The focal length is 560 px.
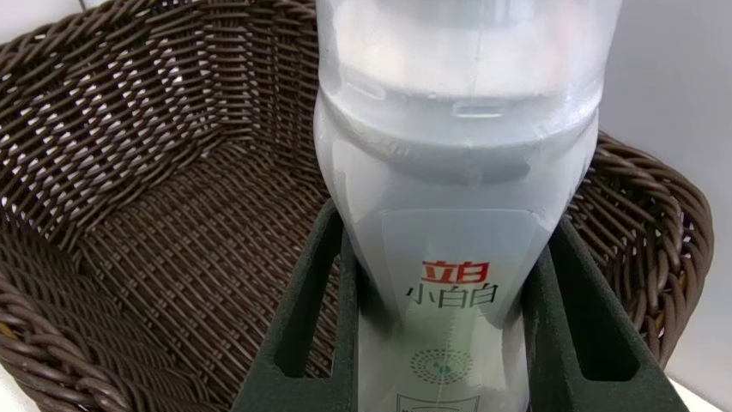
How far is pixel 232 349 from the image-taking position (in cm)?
25.9

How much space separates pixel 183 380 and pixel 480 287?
0.618ft

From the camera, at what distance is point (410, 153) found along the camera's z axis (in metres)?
0.075

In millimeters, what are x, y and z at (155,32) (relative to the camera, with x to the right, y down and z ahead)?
(-114, -94, 309)

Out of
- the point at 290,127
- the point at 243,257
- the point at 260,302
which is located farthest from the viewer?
the point at 290,127

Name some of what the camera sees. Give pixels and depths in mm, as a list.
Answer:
- white bottle (456,199): 78 mm

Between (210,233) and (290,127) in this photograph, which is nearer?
(210,233)

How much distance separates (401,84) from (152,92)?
27.7 cm

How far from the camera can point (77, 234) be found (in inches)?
11.81

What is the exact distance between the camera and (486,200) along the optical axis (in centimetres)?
7.8

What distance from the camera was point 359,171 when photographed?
0.081 metres

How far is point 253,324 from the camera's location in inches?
10.53

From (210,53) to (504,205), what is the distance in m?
0.290

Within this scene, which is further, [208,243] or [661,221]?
[208,243]

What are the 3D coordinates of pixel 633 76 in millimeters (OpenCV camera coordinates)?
(101, -49, 208)

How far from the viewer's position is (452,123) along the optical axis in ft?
0.241

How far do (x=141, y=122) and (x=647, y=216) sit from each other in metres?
0.262

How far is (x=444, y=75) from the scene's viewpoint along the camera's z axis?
7.3cm
